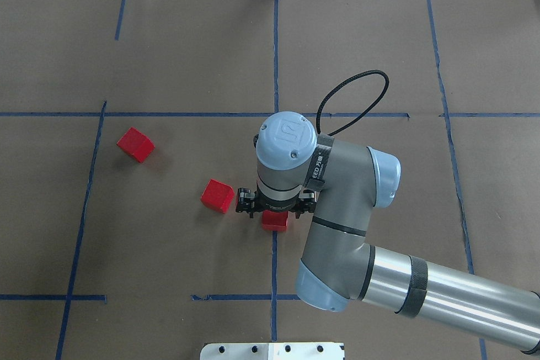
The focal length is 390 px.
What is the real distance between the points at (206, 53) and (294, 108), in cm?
26.6
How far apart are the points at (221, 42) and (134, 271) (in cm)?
57.3
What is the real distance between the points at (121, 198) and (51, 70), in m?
0.39
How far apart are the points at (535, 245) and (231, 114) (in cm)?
70.6
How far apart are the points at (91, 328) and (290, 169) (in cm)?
53.5
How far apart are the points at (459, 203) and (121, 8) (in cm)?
94.7
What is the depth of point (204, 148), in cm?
86.7
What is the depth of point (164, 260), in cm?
78.0
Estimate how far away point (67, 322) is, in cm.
73.7
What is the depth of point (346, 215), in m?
0.50
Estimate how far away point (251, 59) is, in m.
0.95
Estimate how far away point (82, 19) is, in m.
0.99
